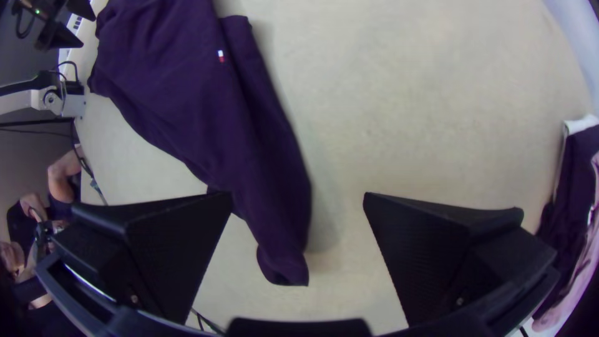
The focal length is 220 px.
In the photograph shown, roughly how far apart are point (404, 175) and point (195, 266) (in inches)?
6.70

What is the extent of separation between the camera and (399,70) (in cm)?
16.5

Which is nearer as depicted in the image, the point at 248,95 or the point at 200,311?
the point at 248,95

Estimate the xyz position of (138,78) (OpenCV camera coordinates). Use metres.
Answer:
(-0.182, -0.073, 0.182)

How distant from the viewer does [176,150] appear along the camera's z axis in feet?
0.643

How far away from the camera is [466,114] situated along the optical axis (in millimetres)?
154

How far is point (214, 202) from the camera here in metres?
0.086

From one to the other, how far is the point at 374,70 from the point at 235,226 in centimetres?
20.6

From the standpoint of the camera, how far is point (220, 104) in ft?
0.552

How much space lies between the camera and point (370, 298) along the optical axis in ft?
0.610

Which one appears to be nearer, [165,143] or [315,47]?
[315,47]

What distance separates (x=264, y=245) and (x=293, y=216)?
3.6 cm

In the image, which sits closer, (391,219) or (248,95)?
(391,219)

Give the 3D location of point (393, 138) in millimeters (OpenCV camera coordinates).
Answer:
(80, -4, 171)

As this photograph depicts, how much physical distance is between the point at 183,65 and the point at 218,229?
0.515ft

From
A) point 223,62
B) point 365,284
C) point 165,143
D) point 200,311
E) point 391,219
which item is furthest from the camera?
point 200,311

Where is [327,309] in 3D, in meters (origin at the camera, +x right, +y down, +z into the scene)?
(0.033, 0.198, 0.198)

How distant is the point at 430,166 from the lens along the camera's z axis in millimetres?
166

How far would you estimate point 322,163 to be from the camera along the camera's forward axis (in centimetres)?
18.6

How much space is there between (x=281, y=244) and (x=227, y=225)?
0.260 feet

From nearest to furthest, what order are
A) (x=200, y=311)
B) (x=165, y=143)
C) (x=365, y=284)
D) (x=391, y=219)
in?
(x=391, y=219) → (x=365, y=284) → (x=165, y=143) → (x=200, y=311)

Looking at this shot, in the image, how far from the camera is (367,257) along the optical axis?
184 millimetres

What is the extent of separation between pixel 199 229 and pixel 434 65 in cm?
21.0
